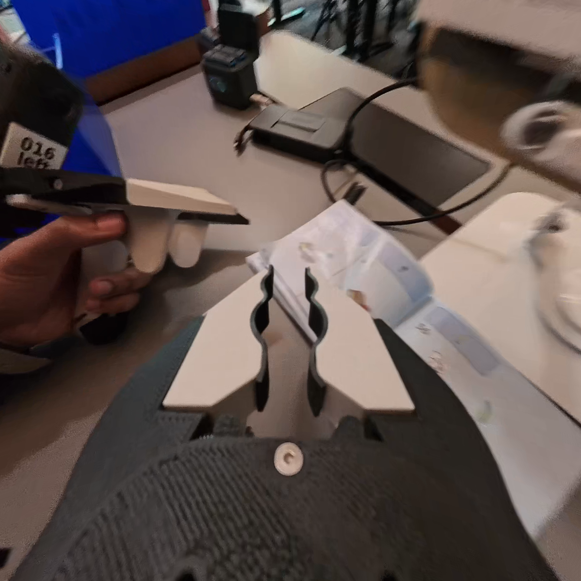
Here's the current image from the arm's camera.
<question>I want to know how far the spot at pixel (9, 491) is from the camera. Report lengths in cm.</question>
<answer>17.3 centimetres</answer>
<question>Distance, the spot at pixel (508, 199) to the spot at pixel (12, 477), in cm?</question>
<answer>48.1 centimetres</answer>
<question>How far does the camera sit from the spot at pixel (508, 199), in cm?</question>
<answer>24.2 centimetres</answer>
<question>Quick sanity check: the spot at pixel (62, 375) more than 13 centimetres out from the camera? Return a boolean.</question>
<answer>true</answer>
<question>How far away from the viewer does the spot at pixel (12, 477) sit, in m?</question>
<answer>0.177 metres</answer>
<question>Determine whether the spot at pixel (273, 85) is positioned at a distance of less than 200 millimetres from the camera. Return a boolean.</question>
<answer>false</answer>
